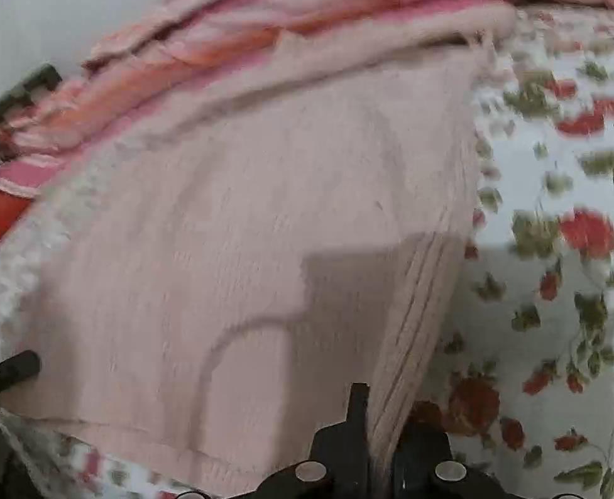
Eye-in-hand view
Operator: Pixel [337, 141] closer than 10 centimeters to the lens?
Robot: No.
Operator: Camera-to-pixel [391, 268] range, in centimetres?
Robot: 14.3 centimeters.
Operator: Compute the depth of pixel [94, 103] in camera coordinates. [centimetres]
Robot: 71.2 centimeters.
Operator: What depth would a depth sensor at the camera report for pixel [362, 270], in centimetres?
Robot: 14.9 centimeters.
Operator: How far does pixel [302, 388] lie from the point of view of this shot, in centimetres?
Robot: 13.5 centimeters.
Operator: Say the depth of pixel [285, 337]. [centimetres]
Robot: 15.1 centimeters.
Operator: Find the depth of pixel [88, 446]. [centimetres]
Robot: 16.8 centimeters.
